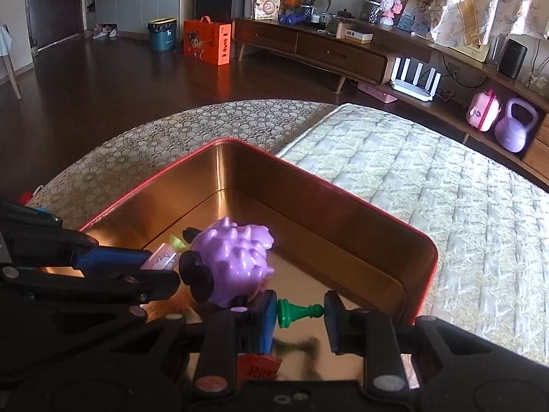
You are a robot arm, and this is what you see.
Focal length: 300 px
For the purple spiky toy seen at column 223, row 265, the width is 57 mm.
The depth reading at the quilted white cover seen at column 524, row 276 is 248 mm.
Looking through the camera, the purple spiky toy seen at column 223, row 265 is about 161 mm away.
